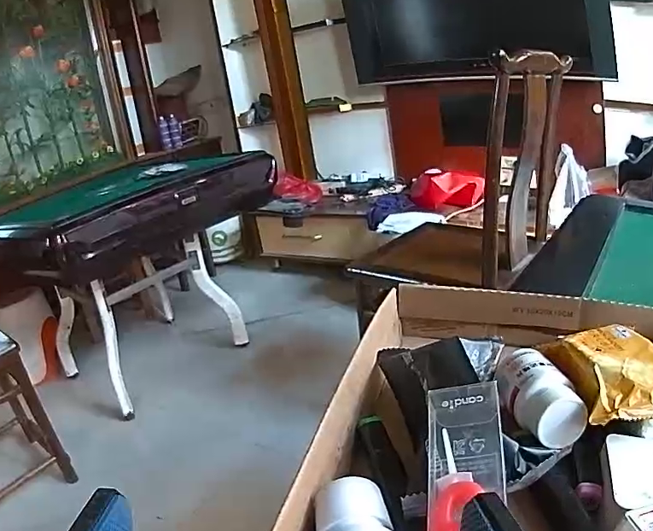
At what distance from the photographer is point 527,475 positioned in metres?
0.221

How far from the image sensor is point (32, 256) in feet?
4.749

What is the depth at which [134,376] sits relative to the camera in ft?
6.527

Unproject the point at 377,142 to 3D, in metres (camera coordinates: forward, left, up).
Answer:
(2.797, -0.276, 0.667)

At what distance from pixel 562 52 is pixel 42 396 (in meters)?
2.642

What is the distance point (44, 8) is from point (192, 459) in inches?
107.24

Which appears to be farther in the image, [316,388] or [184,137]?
[184,137]

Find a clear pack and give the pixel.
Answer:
[460, 487]

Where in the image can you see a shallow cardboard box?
(294, 496)

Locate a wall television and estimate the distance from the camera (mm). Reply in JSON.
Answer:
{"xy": [473, 1], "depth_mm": 2095}

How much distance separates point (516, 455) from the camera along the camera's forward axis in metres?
0.228

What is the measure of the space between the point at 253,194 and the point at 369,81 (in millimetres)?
1129

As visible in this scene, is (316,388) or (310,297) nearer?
(316,388)

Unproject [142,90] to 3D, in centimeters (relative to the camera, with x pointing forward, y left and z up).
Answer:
(309.9, 113.2, 115.9)

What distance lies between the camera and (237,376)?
1.899 metres

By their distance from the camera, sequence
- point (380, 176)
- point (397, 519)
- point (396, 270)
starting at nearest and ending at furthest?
point (397, 519) < point (396, 270) < point (380, 176)

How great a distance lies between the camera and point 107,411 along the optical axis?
1.774 metres

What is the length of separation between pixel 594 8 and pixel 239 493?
2.248 metres

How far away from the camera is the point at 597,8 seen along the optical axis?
5.944ft

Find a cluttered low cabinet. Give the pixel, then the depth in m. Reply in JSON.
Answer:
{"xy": [370, 206], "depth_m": 2.468}

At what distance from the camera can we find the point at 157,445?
60.84 inches
